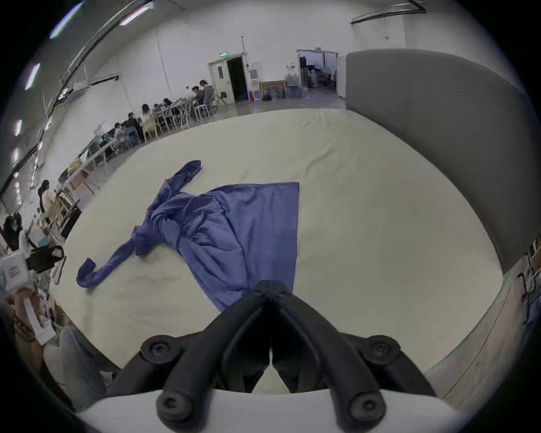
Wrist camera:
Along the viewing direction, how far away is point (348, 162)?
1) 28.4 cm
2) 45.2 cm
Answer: 2
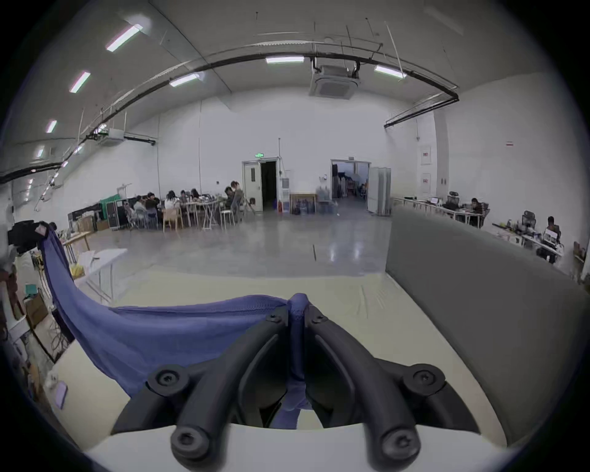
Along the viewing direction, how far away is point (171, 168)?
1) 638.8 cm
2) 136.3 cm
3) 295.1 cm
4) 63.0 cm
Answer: 1
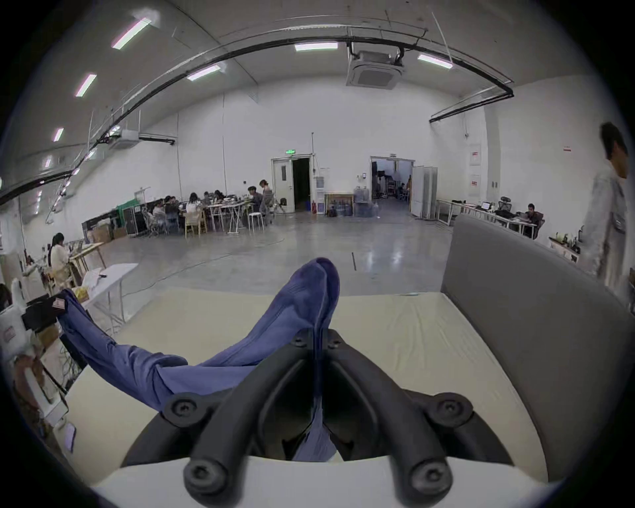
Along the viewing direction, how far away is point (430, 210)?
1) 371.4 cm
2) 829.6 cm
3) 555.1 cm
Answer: 3
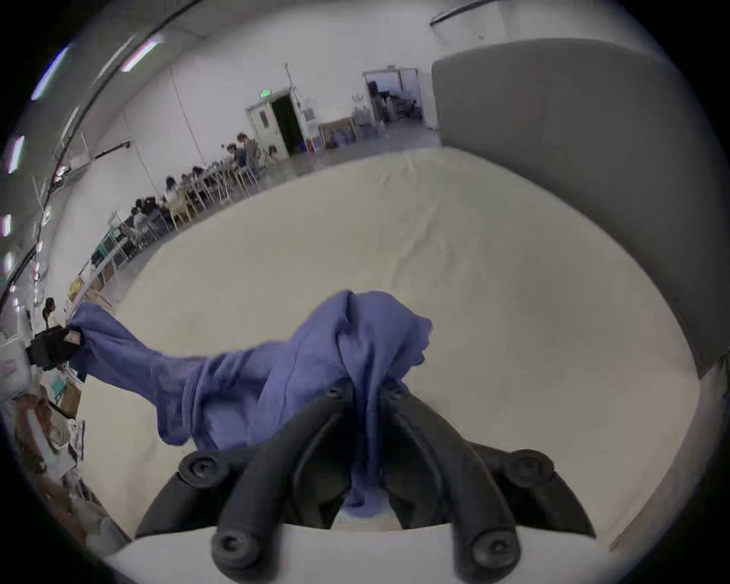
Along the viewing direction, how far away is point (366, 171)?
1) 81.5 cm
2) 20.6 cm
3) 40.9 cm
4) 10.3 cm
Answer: 1
